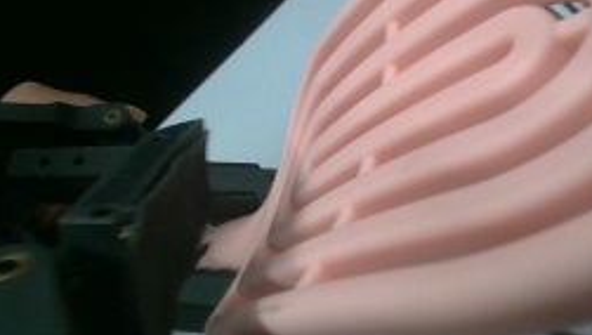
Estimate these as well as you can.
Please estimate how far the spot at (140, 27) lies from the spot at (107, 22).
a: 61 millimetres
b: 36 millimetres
a

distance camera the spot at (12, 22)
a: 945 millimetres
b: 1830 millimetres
a

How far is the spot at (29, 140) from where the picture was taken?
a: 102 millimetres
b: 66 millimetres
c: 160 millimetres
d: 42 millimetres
c

